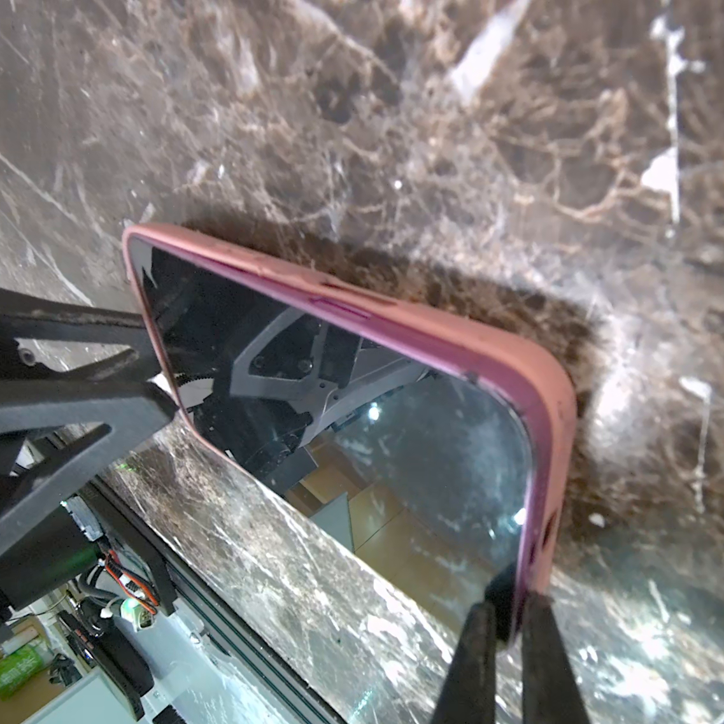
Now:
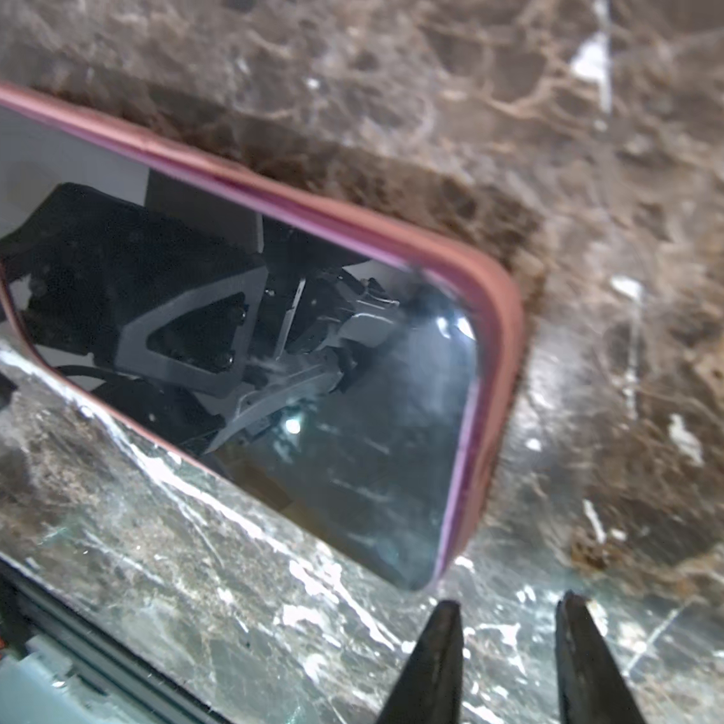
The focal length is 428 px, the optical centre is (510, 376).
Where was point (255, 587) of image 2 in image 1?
[345, 595]
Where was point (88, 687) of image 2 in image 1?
[216, 646]
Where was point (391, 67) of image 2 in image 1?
[467, 173]
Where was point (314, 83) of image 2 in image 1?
[398, 184]
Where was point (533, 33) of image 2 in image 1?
[602, 146]
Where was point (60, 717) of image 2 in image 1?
[196, 664]
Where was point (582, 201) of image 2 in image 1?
[650, 303]
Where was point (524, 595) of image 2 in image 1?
[586, 653]
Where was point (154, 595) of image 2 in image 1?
[265, 584]
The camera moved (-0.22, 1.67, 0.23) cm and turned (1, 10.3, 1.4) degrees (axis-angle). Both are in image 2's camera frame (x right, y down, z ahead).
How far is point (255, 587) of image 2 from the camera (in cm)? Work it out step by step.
In image 1: (345, 595)
Lens distortion: small, but non-square pixels can throw off triangulation
Estimated depth ≈ 15.6 cm
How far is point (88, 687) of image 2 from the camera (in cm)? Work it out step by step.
In image 1: (216, 646)
Lens distortion: small, but non-square pixels can throw off triangulation
Estimated depth ≈ 27.7 cm
